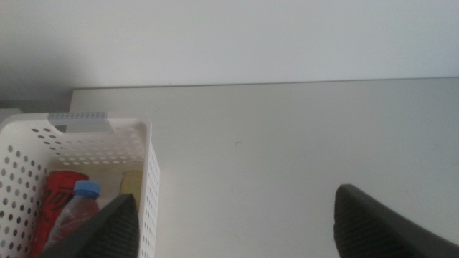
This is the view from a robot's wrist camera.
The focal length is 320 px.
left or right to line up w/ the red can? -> Left
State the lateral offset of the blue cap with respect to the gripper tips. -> 187 millimetres to the left
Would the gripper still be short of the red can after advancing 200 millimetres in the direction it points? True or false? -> True
